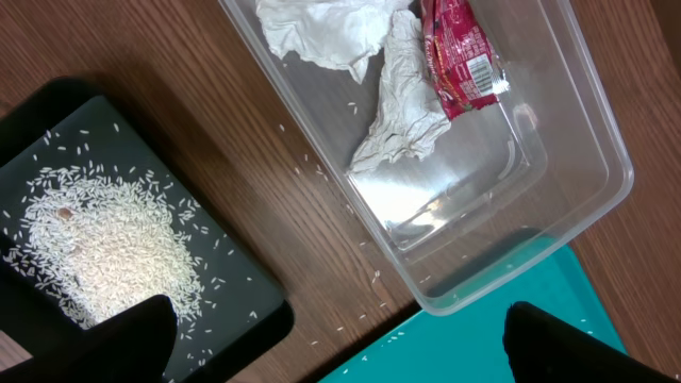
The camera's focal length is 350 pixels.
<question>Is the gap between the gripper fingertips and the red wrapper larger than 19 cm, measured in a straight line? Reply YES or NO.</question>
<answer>YES</answer>
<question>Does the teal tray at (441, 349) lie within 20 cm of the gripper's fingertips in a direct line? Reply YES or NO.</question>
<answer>NO</answer>
